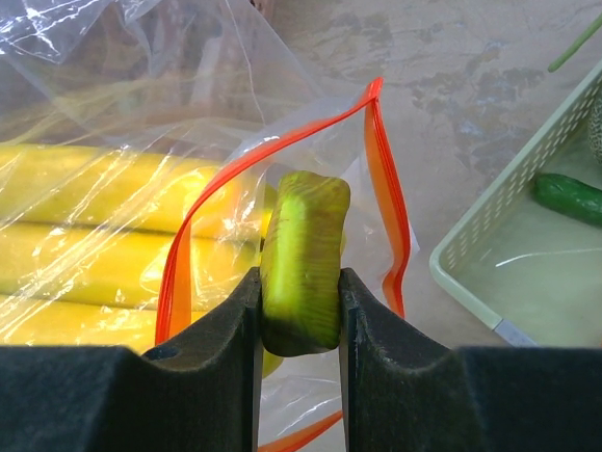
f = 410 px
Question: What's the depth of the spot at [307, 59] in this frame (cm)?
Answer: Somewhere near 50.4 cm.

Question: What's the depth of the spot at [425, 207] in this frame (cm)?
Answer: Somewhere near 39.5 cm.

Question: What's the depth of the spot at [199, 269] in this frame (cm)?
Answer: Somewhere near 16.1 cm.

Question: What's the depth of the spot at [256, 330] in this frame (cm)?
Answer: Somewhere near 10.3 cm.

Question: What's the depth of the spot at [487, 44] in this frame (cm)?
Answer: Somewhere near 43.0 cm.

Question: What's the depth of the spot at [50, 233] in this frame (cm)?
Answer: Somewhere near 16.6 cm.

